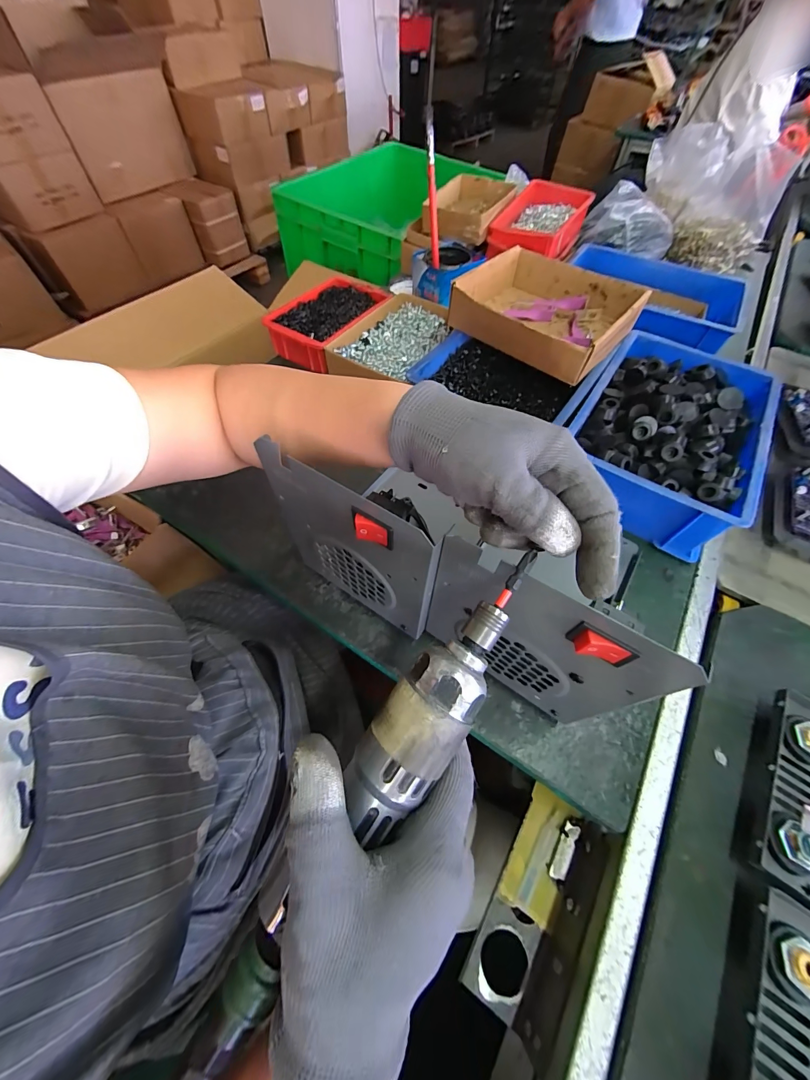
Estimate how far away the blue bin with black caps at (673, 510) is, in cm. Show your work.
Opposite edges: (700, 351), (641, 540)
Physical span ~ 26.3 cm
Span in the image = sqrt((700 - 641)**2 + (540 - 351)**2) = 198 px
Focal length ~ 370 px
Depth = focal length * physical span / span in the image = 370 * 26.3 / 198 = 49.1 cm
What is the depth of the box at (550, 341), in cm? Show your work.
Opposite edges: (452, 285), (622, 340)
Physical span ~ 25.3 cm
Span in the image = sqrt((622 - 452)**2 + (340 - 285)**2) = 179 px
Depth = focal length * physical span / span in the image = 370 * 25.3 / 179 = 52.3 cm
